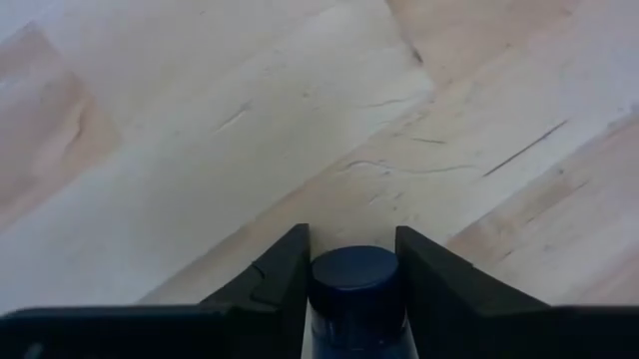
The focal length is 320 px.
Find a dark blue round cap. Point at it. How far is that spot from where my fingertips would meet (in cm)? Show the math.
Where the fingertips would meet: pixel (352, 239), depth ≈ 11.0 cm
Dark blue round cap: pixel (355, 294), depth ≈ 8.2 cm
Forward = object depth − fingertip depth = 8.2 − 11.0 = -2.8 cm
Right of the fingertips ≈ -0.2 cm
Down from the fingertips ≈ 0.9 cm
Straight-line distance = √(forward² + right² + down²) = √((-2.8)² + (-0.2)² + 0.9²) = 2.9 cm
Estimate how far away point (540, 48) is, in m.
0.113
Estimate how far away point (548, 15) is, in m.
0.110
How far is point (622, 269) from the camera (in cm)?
13.8
